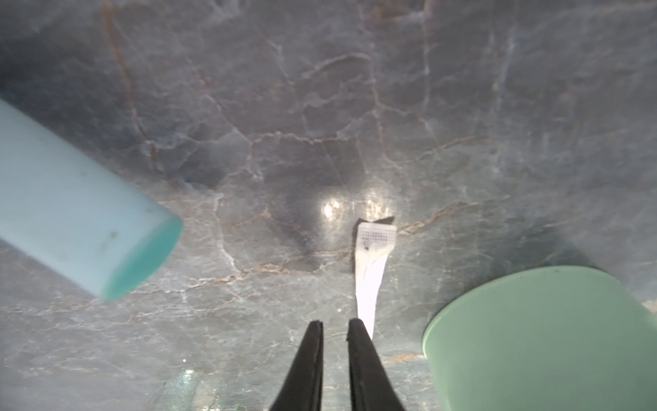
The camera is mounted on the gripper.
### vertical distance from gripper axis to the pale blue handle near [76, 217] (tool frame)?
up 6.1 cm

### Under 10 cm from my fingertips to the mint-green cup near [546, 341]?
yes

### To center the gripper on the pale blue handle near [76, 217], go left or right?
left

### i need the depth for the pale blue handle near [76, 217]
5.4 cm

